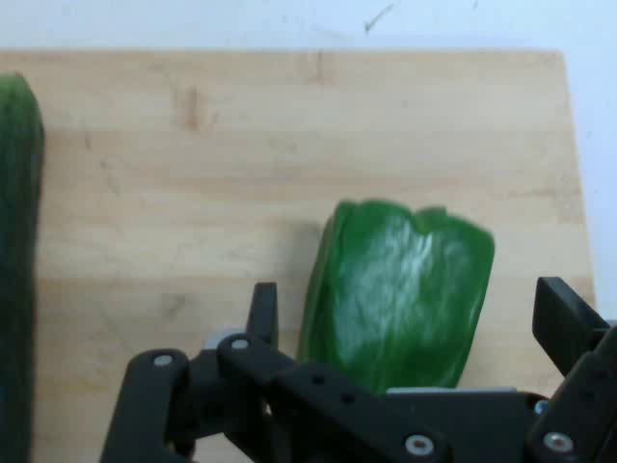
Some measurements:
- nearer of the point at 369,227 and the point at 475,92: the point at 369,227
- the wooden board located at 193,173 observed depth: 27.8 cm
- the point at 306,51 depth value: 30.2 cm
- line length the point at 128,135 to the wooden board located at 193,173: 3.7 cm
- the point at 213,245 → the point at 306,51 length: 11.3 cm
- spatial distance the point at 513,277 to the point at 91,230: 19.3 cm
